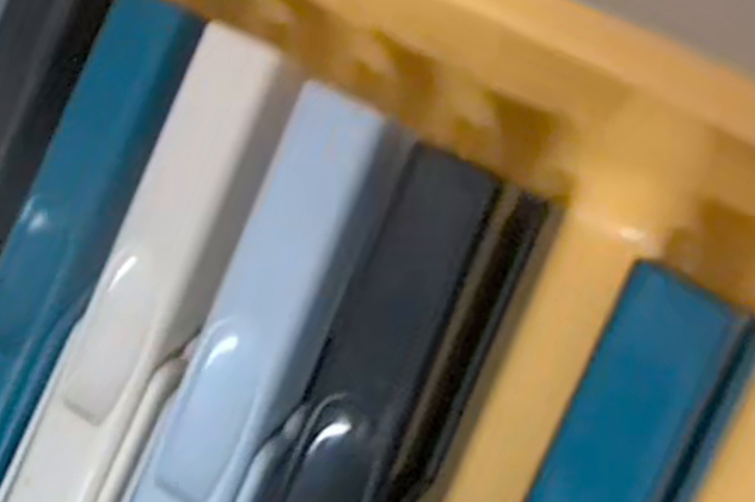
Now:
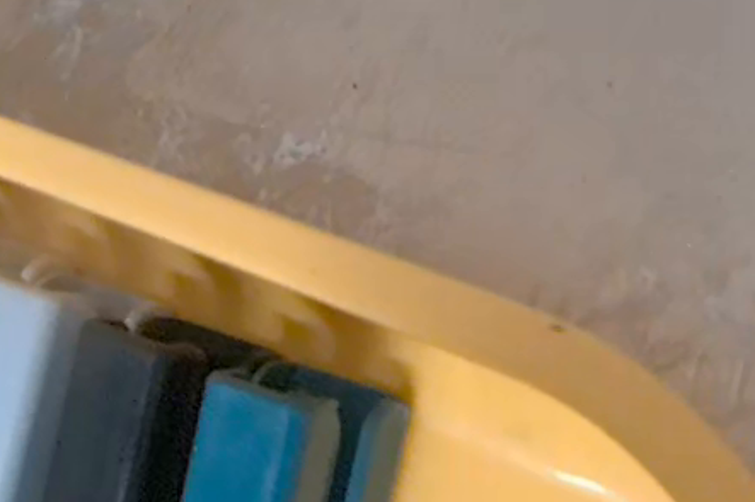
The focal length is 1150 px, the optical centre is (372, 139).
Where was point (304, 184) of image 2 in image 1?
hidden
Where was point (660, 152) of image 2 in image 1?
out of view
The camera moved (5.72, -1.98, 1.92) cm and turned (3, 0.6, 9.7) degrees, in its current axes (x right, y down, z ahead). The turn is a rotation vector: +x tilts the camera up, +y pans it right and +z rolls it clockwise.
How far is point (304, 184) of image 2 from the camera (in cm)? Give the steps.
In image 1: hidden, so can't triangulate
Estimated depth ≈ 23.4 cm
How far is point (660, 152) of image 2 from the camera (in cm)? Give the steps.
In image 1: out of view, so can't triangulate
Estimated depth ≈ 20.4 cm
